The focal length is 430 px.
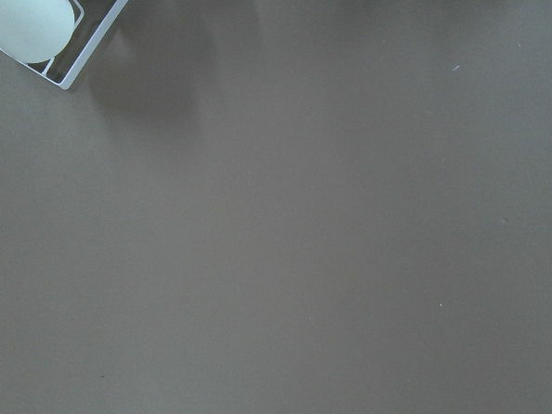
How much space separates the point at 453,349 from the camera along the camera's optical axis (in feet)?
1.393

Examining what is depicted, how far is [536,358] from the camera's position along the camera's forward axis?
1.372ft

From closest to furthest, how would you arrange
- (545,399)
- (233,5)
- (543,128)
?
1. (545,399)
2. (543,128)
3. (233,5)

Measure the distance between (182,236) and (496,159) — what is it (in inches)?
13.22

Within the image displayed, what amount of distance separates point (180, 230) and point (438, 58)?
32.9cm

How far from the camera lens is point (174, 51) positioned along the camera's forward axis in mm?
480

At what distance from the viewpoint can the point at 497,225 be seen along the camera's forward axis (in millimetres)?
435

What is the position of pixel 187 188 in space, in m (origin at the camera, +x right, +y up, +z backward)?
(-0.094, 0.019, -0.462)

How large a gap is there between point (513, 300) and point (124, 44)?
494 millimetres

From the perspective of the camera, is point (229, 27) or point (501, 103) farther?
point (229, 27)

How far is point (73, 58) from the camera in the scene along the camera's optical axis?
482 millimetres

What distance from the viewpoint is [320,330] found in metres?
0.436

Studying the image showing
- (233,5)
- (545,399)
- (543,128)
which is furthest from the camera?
(233,5)

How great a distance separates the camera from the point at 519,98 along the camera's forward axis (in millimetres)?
448

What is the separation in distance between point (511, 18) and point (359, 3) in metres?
0.163

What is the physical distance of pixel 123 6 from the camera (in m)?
0.491

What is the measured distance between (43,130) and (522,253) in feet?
1.719

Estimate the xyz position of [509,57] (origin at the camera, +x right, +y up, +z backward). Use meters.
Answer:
(0.247, 0.159, -0.453)

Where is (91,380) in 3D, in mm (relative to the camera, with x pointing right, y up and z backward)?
(-190, -179, -446)

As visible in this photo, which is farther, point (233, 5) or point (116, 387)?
point (233, 5)

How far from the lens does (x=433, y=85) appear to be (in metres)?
0.456

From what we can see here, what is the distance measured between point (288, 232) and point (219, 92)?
17.0cm
